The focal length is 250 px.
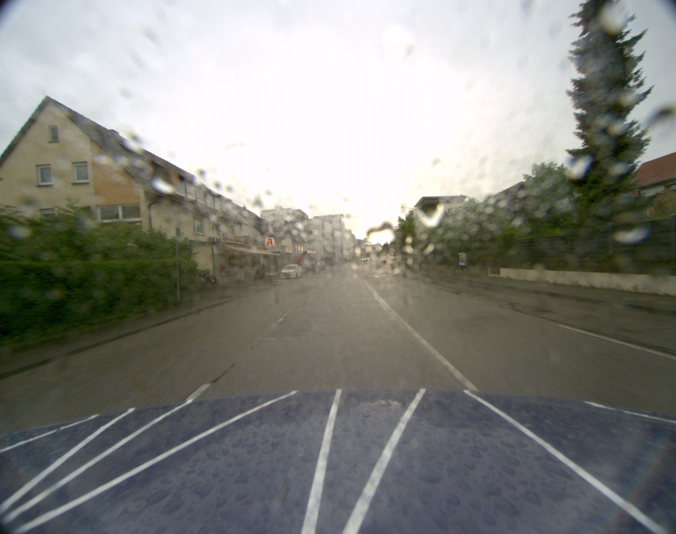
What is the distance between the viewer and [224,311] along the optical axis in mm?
9349

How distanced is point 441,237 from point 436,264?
3.81 meters

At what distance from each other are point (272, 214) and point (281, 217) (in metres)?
3.26

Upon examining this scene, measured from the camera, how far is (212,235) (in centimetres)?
2179

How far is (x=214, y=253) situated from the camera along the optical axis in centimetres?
1860

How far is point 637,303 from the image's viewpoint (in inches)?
330

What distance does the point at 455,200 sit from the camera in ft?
223

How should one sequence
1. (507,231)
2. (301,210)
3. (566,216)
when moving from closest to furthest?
1. (507,231)
2. (566,216)
3. (301,210)

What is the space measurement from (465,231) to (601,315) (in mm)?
11517

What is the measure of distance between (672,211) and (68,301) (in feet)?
78.0

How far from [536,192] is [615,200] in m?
24.1

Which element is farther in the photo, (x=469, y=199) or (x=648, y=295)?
(x=469, y=199)

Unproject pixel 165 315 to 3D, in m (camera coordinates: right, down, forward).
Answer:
(-5.89, 1.66, 8.56)

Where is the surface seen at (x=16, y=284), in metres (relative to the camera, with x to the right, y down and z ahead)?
(-6.48, 0.34, 5.06)

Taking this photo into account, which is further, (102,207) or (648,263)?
(102,207)

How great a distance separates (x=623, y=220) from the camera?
11305 mm

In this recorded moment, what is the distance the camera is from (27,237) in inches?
234

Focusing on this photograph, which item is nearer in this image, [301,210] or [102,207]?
[102,207]

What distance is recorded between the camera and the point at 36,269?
5640 millimetres

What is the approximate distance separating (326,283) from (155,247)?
1186cm

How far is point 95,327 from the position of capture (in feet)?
21.9

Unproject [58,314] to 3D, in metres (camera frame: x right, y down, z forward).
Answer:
(-6.38, 1.09, 5.73)

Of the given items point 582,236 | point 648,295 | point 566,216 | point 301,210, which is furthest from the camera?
point 301,210
